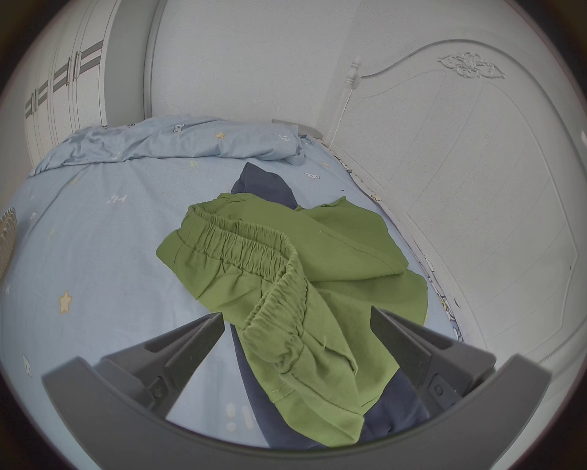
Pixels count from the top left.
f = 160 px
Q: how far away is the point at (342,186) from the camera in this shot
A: Roughly 51.6 cm.
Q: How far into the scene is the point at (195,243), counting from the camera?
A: Roughly 14.7 cm.
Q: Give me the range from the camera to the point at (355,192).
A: Roughly 51.6 cm.
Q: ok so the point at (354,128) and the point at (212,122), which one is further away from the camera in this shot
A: The point at (354,128).
